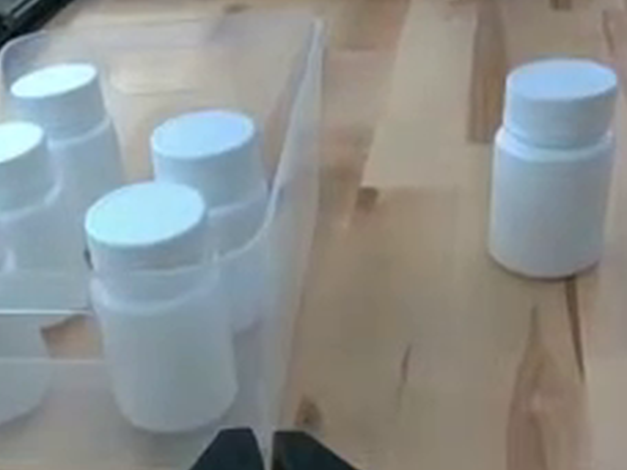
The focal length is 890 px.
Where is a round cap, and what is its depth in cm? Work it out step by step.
Pixel: (565, 86)
Edges: (508, 98), (615, 107)
Span in the image = sqrt((615 - 508)^2 + (107 - 98)^2) = 107 px
Actual span: about 3.4 cm
Depth = focal length * actual span / span in the image = 890 * 3.4 / 107 = 28.3 cm
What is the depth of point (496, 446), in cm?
26.1
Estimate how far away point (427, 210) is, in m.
0.377
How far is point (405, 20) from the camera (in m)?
0.563
